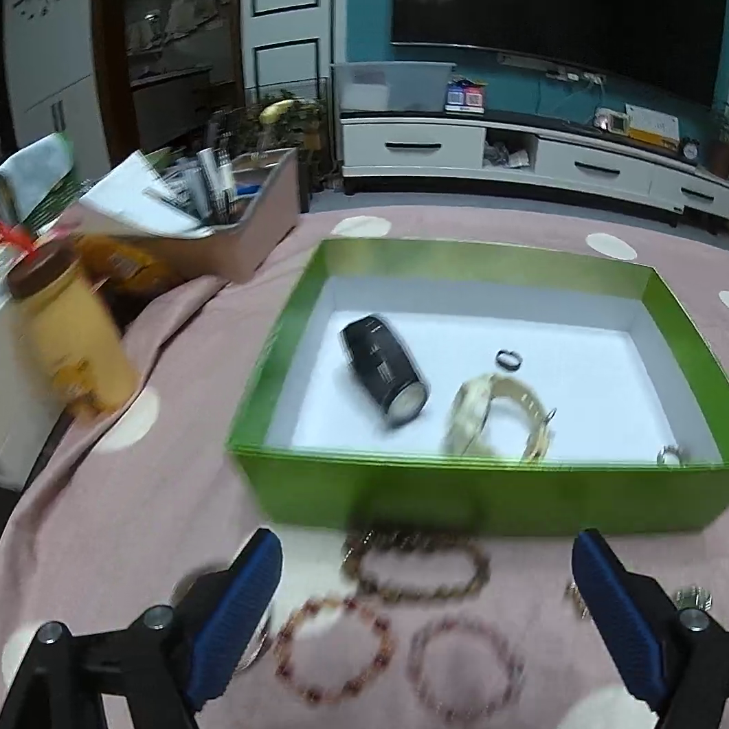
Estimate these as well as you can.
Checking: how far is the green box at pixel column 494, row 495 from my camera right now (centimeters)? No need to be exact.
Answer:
19
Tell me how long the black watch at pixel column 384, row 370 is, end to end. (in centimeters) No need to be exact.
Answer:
7
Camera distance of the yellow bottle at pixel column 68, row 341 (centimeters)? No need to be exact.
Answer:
22
